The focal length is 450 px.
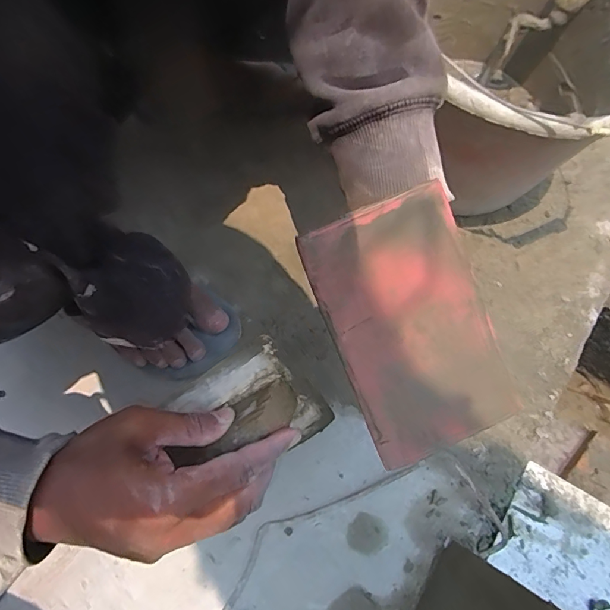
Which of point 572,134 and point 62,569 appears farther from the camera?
point 62,569

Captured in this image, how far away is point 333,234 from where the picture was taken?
0.23 metres

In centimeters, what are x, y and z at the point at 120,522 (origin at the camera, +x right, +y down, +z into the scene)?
(-9.7, 11.5, 23.6)

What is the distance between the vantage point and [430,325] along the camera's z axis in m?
0.25

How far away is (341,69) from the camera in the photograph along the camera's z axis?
10.70 inches

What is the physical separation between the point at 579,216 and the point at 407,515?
411mm

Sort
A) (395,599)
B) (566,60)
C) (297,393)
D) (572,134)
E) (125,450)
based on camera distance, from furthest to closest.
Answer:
(566,60), (395,599), (572,134), (297,393), (125,450)

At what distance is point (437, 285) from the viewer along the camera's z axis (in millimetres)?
247

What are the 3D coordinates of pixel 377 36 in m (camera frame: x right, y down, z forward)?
(0.042, -0.153, 0.255)

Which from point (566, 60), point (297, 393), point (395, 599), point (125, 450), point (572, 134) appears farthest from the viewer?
point (566, 60)

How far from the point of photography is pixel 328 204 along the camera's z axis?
1.800 feet

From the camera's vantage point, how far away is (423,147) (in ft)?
0.90

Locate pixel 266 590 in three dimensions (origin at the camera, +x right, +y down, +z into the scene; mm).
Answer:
(-35, 257, 404)

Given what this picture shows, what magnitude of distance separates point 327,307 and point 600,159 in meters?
0.56

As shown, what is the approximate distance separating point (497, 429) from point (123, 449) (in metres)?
0.36

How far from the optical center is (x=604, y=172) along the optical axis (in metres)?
0.59

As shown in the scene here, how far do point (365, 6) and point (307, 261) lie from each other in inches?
5.91

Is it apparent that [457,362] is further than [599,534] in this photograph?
No

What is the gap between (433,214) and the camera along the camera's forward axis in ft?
0.78

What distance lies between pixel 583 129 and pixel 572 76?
0.708 feet

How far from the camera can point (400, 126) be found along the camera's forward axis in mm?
272

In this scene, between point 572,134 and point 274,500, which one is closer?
point 572,134

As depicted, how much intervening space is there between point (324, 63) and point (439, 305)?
166mm
